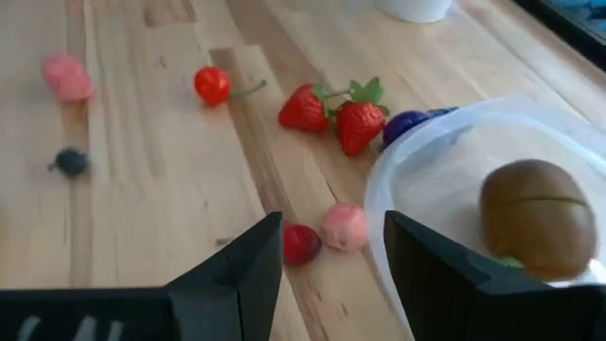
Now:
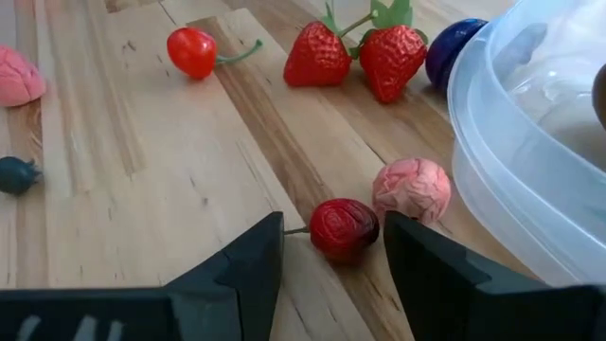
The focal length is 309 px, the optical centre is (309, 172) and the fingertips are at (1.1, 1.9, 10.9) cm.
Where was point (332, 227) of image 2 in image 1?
[292, 242]
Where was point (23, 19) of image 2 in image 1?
[73, 19]
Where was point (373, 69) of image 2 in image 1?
[343, 130]
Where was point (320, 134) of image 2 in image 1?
[296, 170]
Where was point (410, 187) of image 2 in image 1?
[343, 224]
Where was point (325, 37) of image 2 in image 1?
[312, 100]
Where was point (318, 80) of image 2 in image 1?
[303, 127]
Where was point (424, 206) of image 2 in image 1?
[349, 238]
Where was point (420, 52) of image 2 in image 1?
[379, 125]
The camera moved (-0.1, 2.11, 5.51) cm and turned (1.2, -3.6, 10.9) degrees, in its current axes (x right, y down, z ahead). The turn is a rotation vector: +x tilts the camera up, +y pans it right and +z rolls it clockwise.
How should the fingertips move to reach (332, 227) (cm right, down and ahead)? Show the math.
Same point in image 1: (292, 242)
Lens distortion: small
Without the rotation = (292, 242) rotated by (-1.2, 3.6, -10.9) degrees = (325, 249)
Disparity in y = 249 − 227 = 22 px
Pixels from centre = 249 − 172 = 77 px
Depth = (focal length × move down − pixels from centre × move ahead) ÷ disparity = (309 × 2.11 − 77 × 5.51) ÷ 22 = (651.99 − 424.27) ÷ 22 = 227.72 ÷ 22 = 10.4 cm
Right of the camera = (x − centre x) × depth ÷ focal length = (332 − 309) × 10.4 ÷ 309 = 0.8 cm
Down from the camera = (y − centre y) × depth ÷ focal length = (227 − 172) × 10.4 ÷ 309 = 1.9 cm
Offset = (right, down, depth) − fingertips = (0.8, 1.9, 10.4) − (1.1, 1.9, 10.9) = (-0.3, 0.0, -0.5) cm
Between the fingers? yes
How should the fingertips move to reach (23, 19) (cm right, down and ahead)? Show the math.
Same point in image 1: (73, 19)
Lens distortion: small
Without the rotation = (73, 19) rotated by (-1.2, 3.6, -10.9) degrees = (82, 77)
Disparity in x = 82 − 23 = 59 px
Pixels from centre = 82 − 309 = -227 px
Depth = (focal length × move right − pixels from centre × move ahead) ÷ disparity = (309 × (-0.1) − (-227) × 5.51) ÷ 59 = (-30.9 − (-1250.77)) ÷ 59 = 1219.87 ÷ 59 = 20.7 cm
Right of the camera ≈ -19.4 cm
Down from the camera ≈ -10.3 cm
Offset = (right, down, depth) − fingertips = (-19.4, -10.3, 20.7) − (1.1, 1.9, 10.9) = (-20.5, -12.2, 9.8) cm
Between the fingers? no
